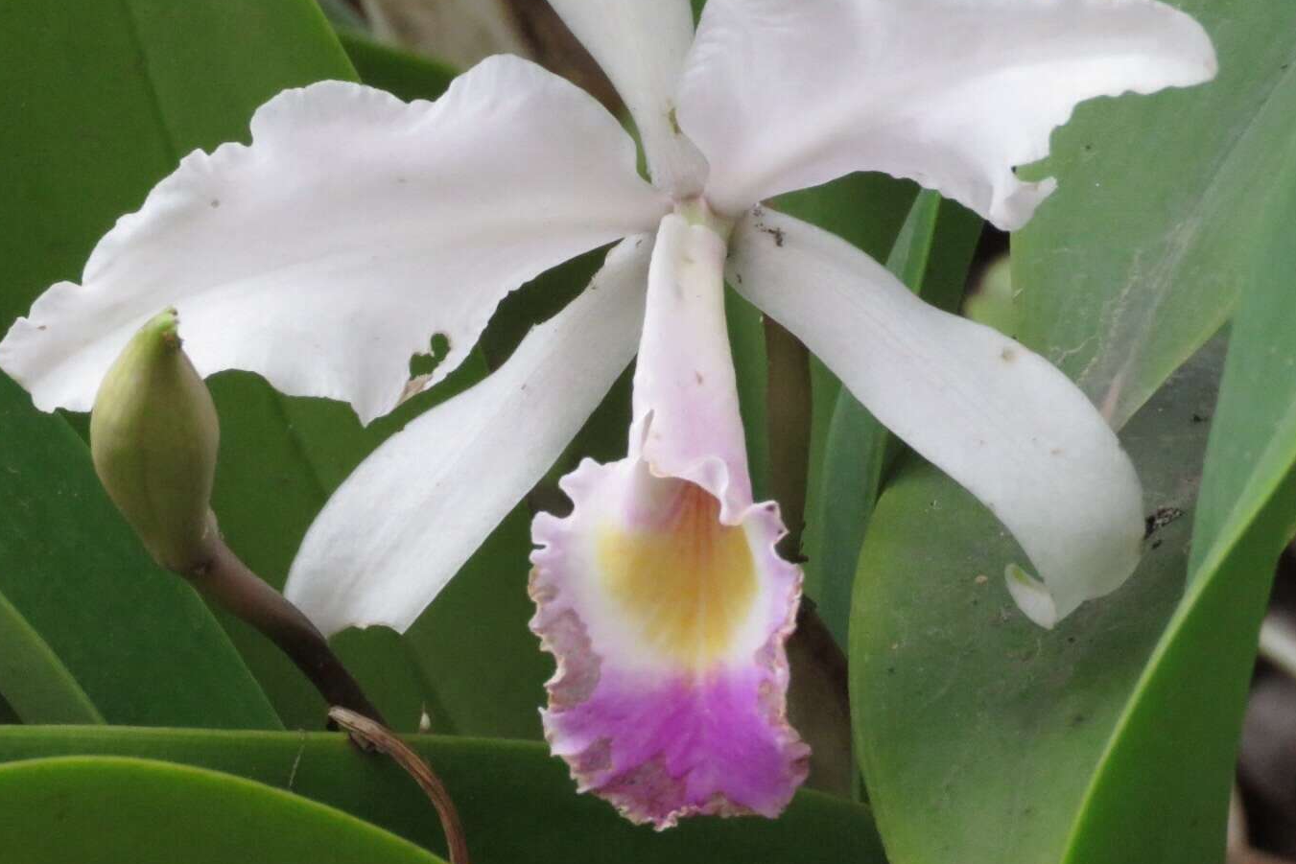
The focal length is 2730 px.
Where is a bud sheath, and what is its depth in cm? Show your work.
Position in the image: (159, 444)
Opposite edges: (146, 322), (175, 570)
Apparent size = √((175 - 146)² + (570 - 322)²) = 250 px
True size ≈ 2.5 cm
Depth = focal length · true size / apparent size = 2730 · 2.5 / 250 = 27.3 cm
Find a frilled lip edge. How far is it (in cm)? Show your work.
Position in the image: (662, 691)
Opposite edges: (587, 464), (725, 813)
Apparent size = √((725 - 587)² + (813 - 464)²) = 375 px
True size ≈ 3.9 cm
Depth = focal length · true size / apparent size = 2730 · 3.9 / 375 = 28.4 cm
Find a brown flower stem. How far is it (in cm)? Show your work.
Position in the image: (275, 623)
Opposite edges: (202, 548), (381, 723)
Apparent size = √((381 - 202)² + (723 - 548)²) = 250 px
True size ≈ 2.7 cm
Depth = focal length · true size / apparent size = 2730 · 2.7 / 250 = 29.5 cm
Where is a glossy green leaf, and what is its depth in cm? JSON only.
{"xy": [1002, 676], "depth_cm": 28.1}
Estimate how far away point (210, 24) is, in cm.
33.6
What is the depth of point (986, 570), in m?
0.295
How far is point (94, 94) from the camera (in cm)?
33.4
